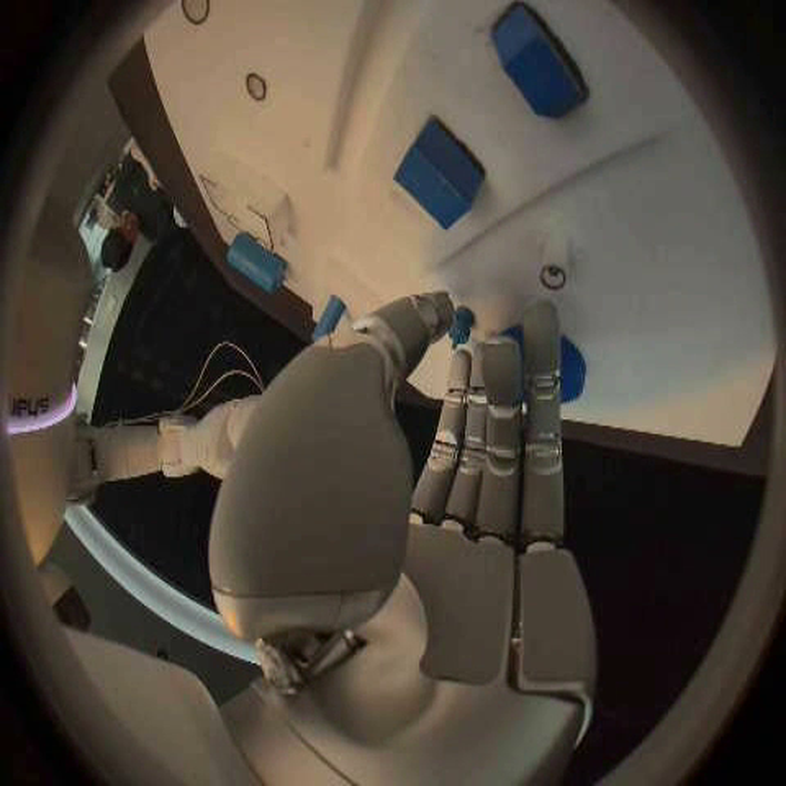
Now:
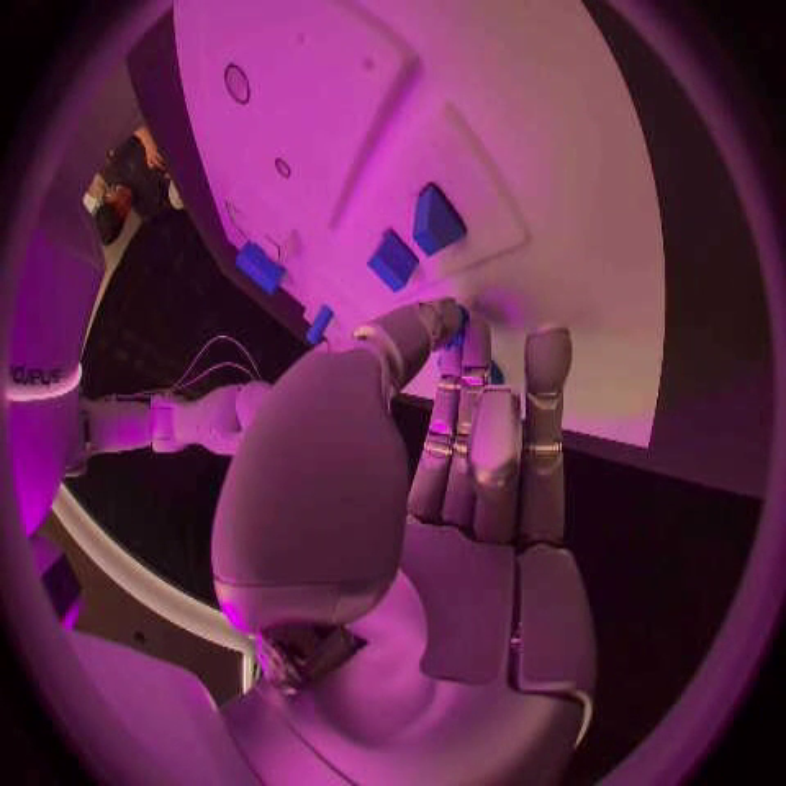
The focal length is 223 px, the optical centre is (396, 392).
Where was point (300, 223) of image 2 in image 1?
[291, 182]
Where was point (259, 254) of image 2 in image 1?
[253, 245]
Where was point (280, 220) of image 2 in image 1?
[267, 186]
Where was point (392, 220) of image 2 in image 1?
[435, 116]
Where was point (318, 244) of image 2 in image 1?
[317, 209]
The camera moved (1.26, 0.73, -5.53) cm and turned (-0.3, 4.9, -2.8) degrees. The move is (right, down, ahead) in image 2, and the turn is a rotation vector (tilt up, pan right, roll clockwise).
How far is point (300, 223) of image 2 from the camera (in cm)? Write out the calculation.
Match in image 1: (291, 182)
Lens distortion: too large to triangulate
Estimated depth ≈ 14.7 cm
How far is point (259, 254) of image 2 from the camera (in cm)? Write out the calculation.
Match in image 1: (253, 245)
Lens distortion: too large to triangulate
Estimated depth ≈ 21.9 cm
